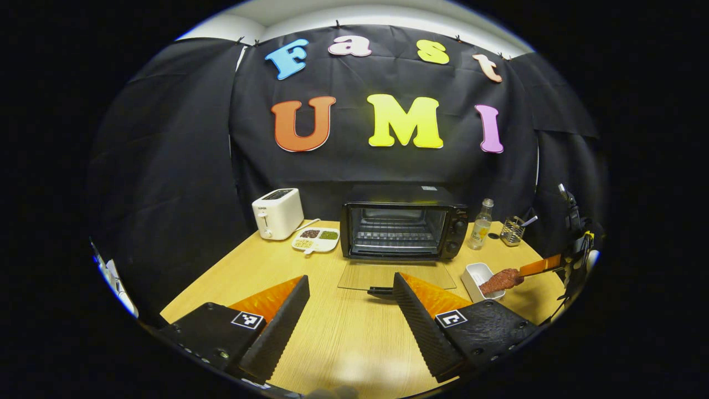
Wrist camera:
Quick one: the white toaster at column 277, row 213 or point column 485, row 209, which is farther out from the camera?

white toaster at column 277, row 213

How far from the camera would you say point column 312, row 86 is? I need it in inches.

24.0

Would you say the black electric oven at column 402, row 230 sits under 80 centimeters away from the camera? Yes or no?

yes

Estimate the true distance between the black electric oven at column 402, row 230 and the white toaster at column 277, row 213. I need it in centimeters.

40.2

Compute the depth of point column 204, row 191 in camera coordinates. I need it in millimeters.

549

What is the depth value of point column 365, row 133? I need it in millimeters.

664

